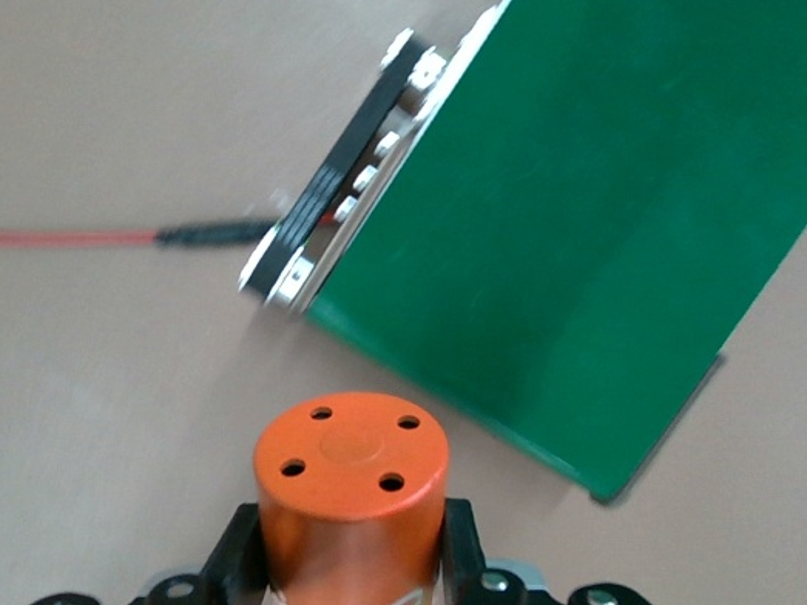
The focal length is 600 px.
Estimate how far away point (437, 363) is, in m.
0.234
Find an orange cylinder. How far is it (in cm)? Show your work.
Pixel: (351, 466)
Edges: (263, 532), (438, 532)
Size in pixels = 438 − 263 = 175 px
Real size ≈ 3.9 cm
Distance = focal length × real size / size in pixels = 600 × 3.9 / 175 = 13.4 cm
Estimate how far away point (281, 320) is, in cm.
29.3
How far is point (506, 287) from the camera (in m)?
0.230
